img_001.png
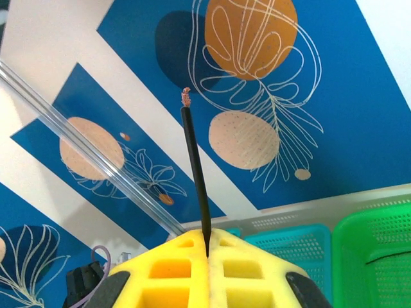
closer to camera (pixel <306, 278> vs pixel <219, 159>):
pixel <306, 278>
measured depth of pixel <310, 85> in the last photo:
43.8 centimetres
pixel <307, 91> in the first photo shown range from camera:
44.6 centimetres
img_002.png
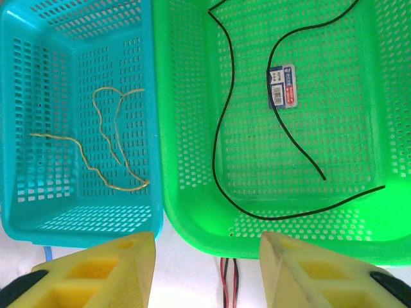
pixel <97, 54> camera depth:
43.1 centimetres
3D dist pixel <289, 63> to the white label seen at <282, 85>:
2.9 centimetres
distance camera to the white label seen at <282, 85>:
32.0 centimetres
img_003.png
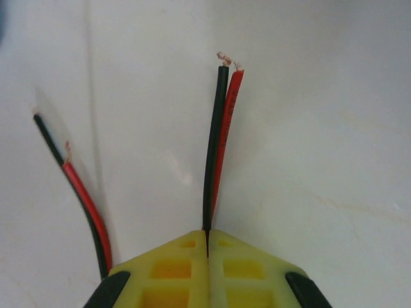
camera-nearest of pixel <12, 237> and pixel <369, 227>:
pixel <369, 227>
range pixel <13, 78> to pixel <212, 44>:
10.4 centimetres
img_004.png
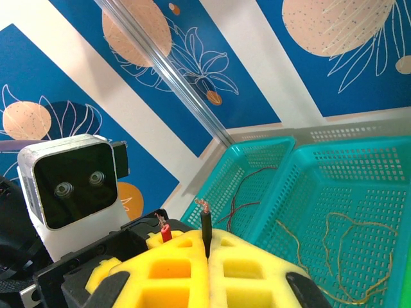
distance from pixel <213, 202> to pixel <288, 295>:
73.4 centimetres
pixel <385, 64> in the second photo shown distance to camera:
26.4 centimetres
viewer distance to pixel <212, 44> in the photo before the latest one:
8.9 centimetres
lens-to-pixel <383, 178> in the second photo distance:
27.3 centimetres
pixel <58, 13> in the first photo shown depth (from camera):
55.2 centimetres
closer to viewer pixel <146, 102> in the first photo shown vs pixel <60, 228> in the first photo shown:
pixel <146, 102> in the first photo shown
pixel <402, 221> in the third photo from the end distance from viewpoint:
21.8 centimetres
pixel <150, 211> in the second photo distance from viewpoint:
34.8 centimetres
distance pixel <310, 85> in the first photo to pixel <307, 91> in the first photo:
1.1 centimetres
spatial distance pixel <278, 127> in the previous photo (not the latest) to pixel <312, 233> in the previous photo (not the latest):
3.9 centimetres
